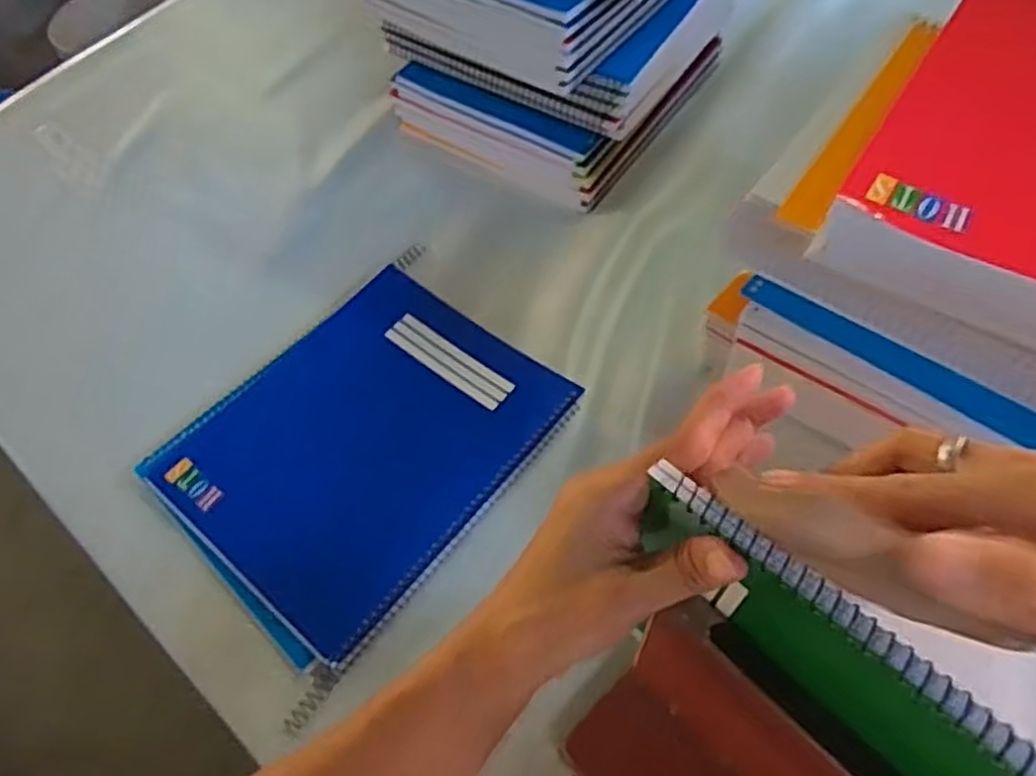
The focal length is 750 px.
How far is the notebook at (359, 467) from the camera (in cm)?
53.8
